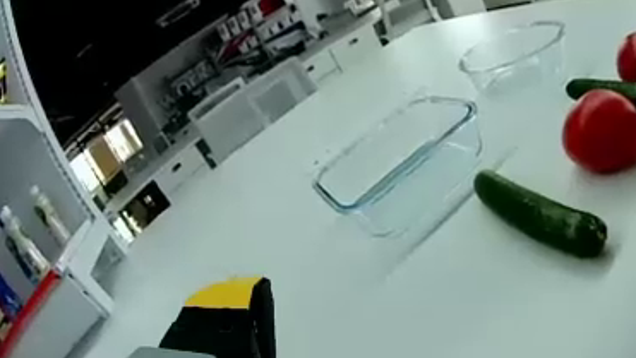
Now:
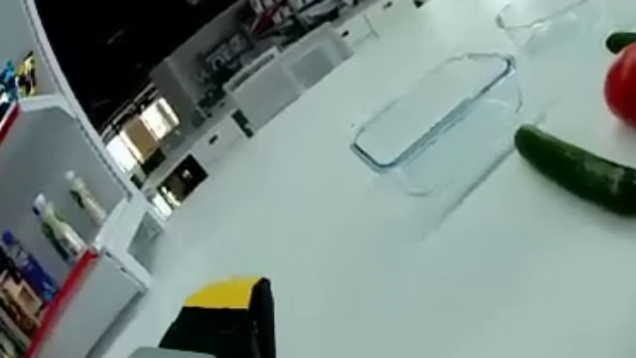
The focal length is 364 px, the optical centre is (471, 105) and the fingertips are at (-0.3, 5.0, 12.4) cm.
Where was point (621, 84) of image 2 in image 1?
[578, 131]
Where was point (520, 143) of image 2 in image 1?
[479, 187]
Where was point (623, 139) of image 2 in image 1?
[579, 184]
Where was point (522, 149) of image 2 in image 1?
[481, 194]
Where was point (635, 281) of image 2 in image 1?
[594, 320]
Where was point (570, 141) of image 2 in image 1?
[528, 187]
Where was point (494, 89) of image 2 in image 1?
[455, 134]
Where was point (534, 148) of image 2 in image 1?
[492, 193]
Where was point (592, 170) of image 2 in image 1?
[549, 215]
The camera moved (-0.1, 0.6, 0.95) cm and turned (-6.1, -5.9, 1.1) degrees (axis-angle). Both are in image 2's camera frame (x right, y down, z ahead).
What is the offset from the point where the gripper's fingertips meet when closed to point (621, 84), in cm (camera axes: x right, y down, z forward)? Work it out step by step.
In image 1: (578, 131)
Lens distortion: small
Corrected for the turn = (578, 131) rotated by (6.1, 5.9, -1.1) degrees = (620, 90)
Disparity in y = 90 - 84 = 6 px, too small to triangulate
Depth ≈ 27.6 cm
Right of the camera ≈ 12.1 cm
Down from the camera ≈ -1.7 cm
Offset = (right, down, depth) - fingertips = (12.1, -1.7, 27.6) - (-0.3, 5.0, 12.4) = (12.4, -6.7, 15.2) cm
Is that point where the fingertips would close? no
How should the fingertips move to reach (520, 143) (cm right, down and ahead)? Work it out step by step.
In image 1: (479, 187)
Lens distortion: small
Corrected for the turn = (479, 187) rotated by (6.1, 5.9, -1.1) degrees = (517, 147)
Disparity in y = 147 - 143 = 4 px, too small to triangulate
Depth ≈ 32.4 cm
Right of the camera = (x - centre x) * depth / focal length = (520 - 471) * 32.4 / 364 = 4.4 cm
Down from the camera = (y - centre y) * depth / focal length = (143 - 105) * 32.4 / 364 = 3.4 cm
Offset = (right, down, depth) - fingertips = (4.4, 3.4, 32.4) - (-0.3, 5.0, 12.4) = (4.7, -1.6, 20.0) cm
Is that point where the fingertips would close? no
